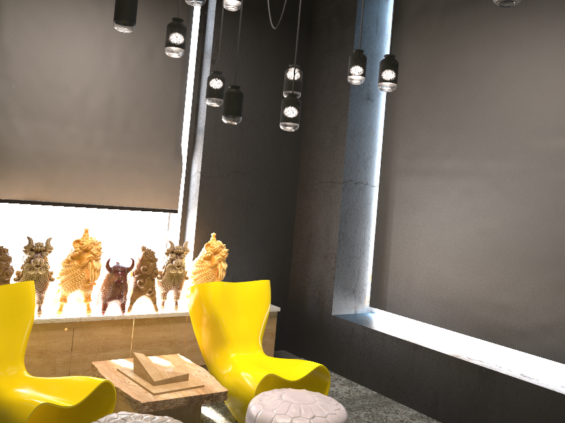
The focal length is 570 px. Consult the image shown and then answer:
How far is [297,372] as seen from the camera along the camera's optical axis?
3.89m

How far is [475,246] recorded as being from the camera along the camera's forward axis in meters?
4.58

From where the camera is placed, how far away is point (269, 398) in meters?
3.39

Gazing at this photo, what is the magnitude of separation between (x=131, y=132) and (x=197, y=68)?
89 cm

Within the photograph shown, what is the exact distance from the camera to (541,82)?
4174 mm

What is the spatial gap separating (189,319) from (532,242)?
273 centimetres

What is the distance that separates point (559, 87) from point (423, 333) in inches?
87.4

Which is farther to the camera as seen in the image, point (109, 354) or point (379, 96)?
point (379, 96)

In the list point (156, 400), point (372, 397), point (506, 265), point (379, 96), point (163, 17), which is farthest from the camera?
point (379, 96)

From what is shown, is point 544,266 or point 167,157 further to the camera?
point 167,157

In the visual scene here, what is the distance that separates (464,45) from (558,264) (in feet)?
6.36

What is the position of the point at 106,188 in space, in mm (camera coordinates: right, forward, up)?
(-1520, 4923, 202)

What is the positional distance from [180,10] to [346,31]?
1.56m

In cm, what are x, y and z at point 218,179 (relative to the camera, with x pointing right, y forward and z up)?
(-59, 530, 30)

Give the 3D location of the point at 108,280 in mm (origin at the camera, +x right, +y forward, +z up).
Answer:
(-1316, 4354, -516)

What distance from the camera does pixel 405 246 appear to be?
5.18 meters

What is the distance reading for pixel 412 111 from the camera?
5183 mm

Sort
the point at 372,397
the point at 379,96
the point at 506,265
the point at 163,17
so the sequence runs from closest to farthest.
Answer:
the point at 506,265 → the point at 372,397 → the point at 163,17 → the point at 379,96

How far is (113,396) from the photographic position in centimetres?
335

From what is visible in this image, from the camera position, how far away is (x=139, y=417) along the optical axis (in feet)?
9.57

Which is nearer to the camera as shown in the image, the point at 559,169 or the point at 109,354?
the point at 559,169

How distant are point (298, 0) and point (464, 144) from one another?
2.28 metres

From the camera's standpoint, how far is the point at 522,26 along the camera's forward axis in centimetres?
432
